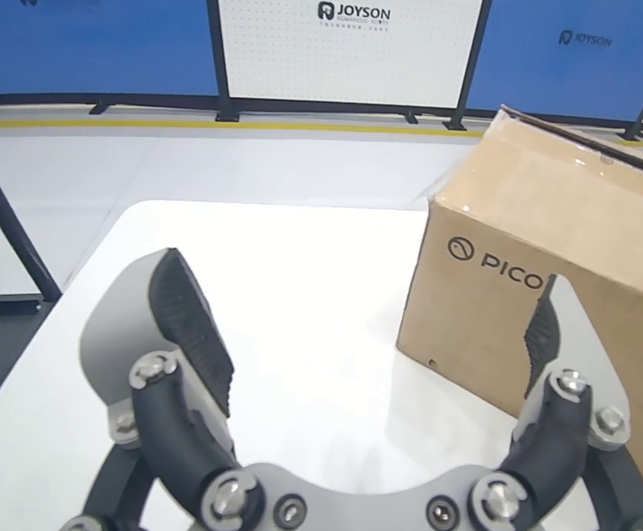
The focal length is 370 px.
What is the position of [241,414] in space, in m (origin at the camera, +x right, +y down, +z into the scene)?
(-0.062, 0.116, 0.293)

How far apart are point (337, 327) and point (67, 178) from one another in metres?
1.747

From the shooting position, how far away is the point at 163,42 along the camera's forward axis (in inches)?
75.44

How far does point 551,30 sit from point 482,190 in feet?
8.056

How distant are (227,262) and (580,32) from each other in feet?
8.472

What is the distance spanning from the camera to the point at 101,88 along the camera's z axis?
204.9 centimetres

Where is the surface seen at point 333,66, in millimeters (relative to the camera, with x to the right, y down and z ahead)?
(66, -1121, 2016)

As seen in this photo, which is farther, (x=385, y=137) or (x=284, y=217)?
(x=385, y=137)

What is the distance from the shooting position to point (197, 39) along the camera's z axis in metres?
1.914

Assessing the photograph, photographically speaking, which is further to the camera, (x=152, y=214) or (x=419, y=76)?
(x=419, y=76)

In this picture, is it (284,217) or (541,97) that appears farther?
(541,97)

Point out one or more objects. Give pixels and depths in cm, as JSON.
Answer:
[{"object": "box", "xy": [632, 283], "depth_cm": 17.5}]

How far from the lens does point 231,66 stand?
2.008 meters

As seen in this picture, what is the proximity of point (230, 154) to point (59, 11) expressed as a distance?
107.6 cm

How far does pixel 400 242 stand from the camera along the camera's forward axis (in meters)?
0.456

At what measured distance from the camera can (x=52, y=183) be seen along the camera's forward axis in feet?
5.264

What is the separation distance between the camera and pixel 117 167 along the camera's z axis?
1728 mm

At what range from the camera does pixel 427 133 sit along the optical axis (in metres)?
2.163
